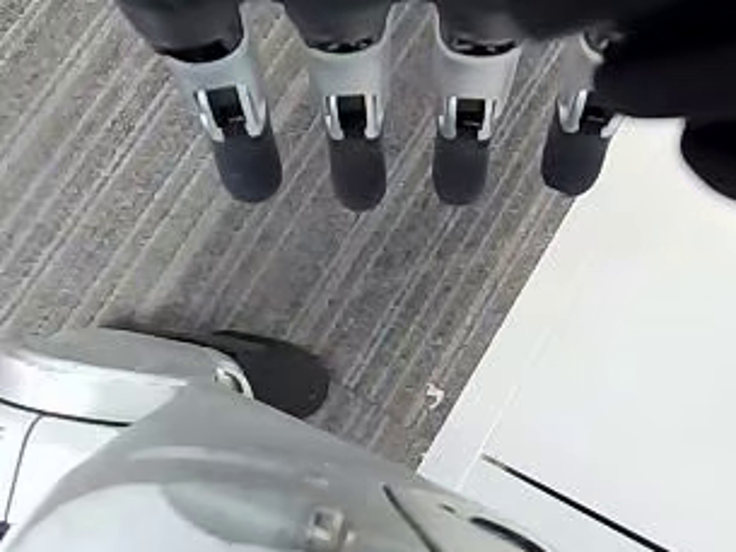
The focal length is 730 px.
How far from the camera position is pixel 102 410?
11.29 inches

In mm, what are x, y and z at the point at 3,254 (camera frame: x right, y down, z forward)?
(-281, -20, 598)

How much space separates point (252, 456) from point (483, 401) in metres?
0.500

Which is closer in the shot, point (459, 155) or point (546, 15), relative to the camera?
point (546, 15)

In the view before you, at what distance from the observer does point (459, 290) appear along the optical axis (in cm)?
66.3

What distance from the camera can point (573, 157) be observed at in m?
0.185

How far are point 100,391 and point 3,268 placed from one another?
357mm

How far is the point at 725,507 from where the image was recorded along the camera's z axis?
0.345 meters

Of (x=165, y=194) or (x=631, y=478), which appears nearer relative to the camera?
(x=631, y=478)

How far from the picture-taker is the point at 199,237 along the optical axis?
62.5cm

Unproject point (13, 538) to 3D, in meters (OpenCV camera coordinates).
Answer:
(-0.058, 0.043, 0.133)

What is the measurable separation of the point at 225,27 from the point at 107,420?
0.206 m

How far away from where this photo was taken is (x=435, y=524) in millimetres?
118

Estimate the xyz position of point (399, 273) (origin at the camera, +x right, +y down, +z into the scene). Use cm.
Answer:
(3.0, -0.4, 65.3)

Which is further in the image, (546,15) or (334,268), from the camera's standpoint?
(334,268)

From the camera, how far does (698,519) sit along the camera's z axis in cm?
35.9

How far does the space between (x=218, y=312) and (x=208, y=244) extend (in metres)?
0.057

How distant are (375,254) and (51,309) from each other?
0.262 meters

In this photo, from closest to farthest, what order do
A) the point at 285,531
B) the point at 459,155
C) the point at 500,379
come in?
the point at 285,531, the point at 459,155, the point at 500,379

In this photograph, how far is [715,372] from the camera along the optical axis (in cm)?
38.5

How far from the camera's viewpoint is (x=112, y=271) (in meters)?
0.615

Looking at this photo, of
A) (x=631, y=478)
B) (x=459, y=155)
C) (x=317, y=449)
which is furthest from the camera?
(x=631, y=478)

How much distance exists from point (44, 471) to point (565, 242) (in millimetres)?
464
